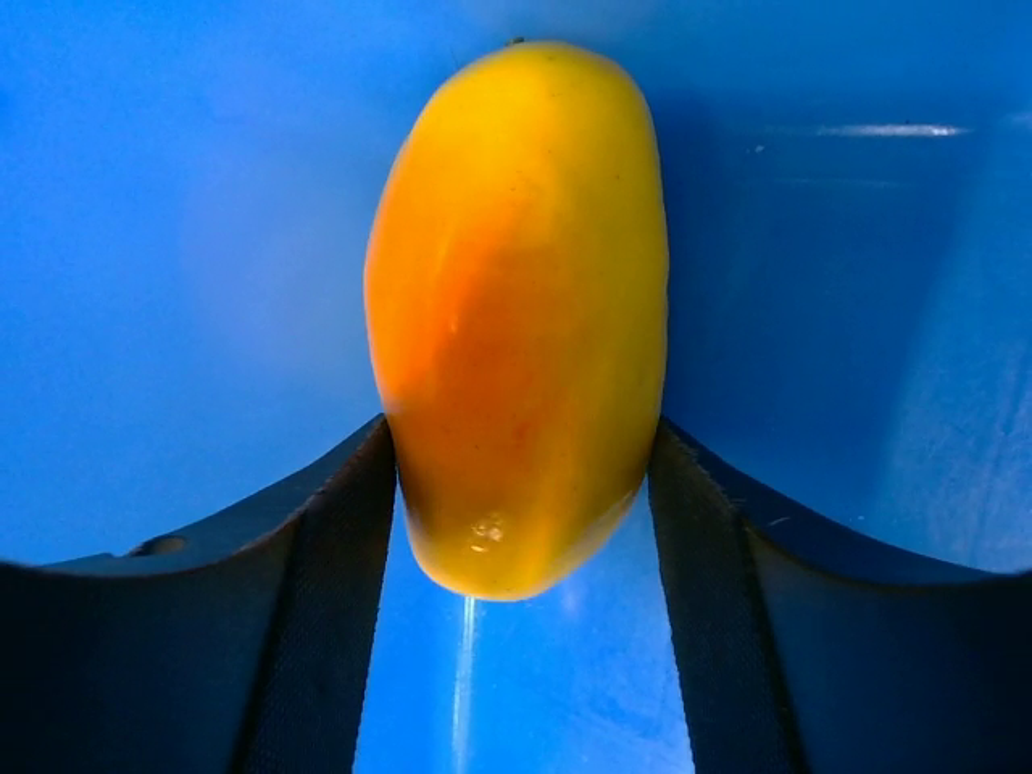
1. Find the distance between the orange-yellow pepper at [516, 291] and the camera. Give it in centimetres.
10.9 cm
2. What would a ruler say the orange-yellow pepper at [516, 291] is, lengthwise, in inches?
4.3 in
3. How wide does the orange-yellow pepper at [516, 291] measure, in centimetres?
6.0 cm
